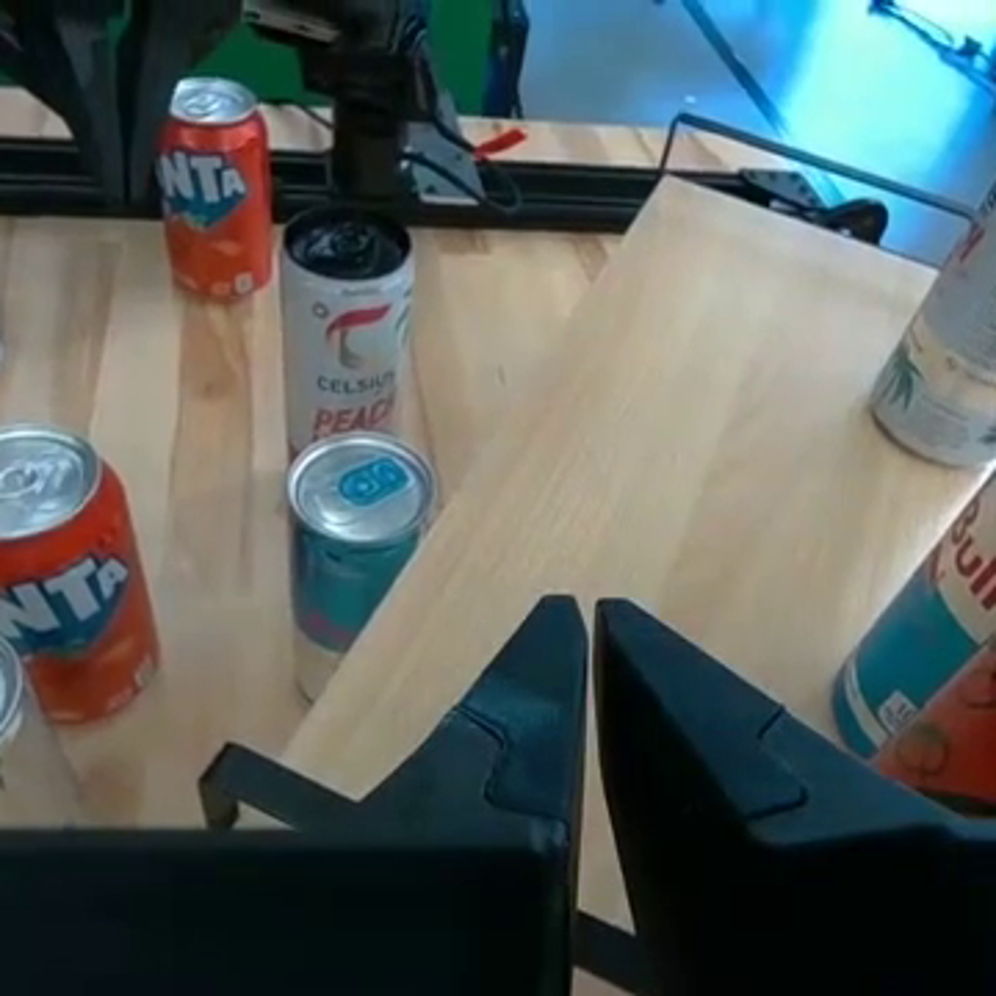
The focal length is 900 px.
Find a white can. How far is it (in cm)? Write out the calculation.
Pixel: (344, 247)
Endpoints: (283, 332), (408, 332)
Size in pixels = 408 − 283 = 125 px
Physical size ≈ 5.3 cm
Depth = focal length × physical size / size in pixels = 900 × 5.3 / 125 = 38.2 cm
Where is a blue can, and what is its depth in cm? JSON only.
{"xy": [355, 480], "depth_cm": 31.9}
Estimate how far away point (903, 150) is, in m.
3.025
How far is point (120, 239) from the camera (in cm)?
61.2
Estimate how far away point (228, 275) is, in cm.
56.5
